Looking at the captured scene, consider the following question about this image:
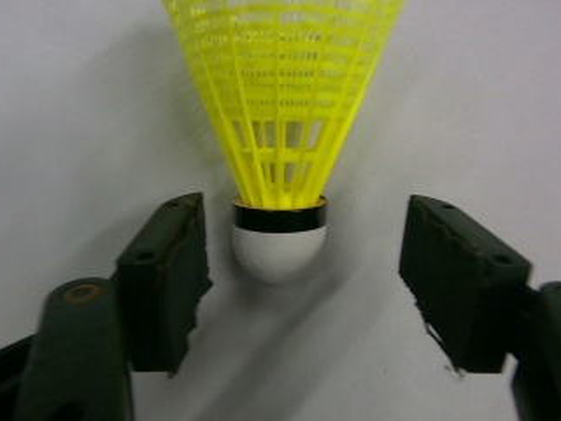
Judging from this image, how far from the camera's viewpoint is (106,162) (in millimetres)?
116

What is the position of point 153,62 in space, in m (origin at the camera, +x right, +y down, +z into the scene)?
(-0.041, -0.047, 0.120)

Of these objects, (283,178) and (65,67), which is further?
(65,67)

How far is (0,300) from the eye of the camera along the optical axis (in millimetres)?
109

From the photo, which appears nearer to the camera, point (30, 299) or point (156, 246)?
point (156, 246)

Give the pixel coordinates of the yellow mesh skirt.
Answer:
(283, 88)

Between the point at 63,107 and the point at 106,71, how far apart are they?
1.7 centimetres

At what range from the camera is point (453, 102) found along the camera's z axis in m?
0.136

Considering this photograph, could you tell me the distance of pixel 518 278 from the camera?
0.216ft

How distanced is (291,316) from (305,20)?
86 mm

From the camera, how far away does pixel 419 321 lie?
12.9 cm

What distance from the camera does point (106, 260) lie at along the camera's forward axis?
114 millimetres

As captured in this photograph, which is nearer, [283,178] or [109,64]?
[283,178]

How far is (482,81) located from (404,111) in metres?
0.033

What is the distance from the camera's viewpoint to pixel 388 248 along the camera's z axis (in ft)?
0.422

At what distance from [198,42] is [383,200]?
7.9 cm

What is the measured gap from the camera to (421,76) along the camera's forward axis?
0.441 ft

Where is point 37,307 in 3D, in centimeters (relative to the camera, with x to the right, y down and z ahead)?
(-7.2, 2.9, 11.0)
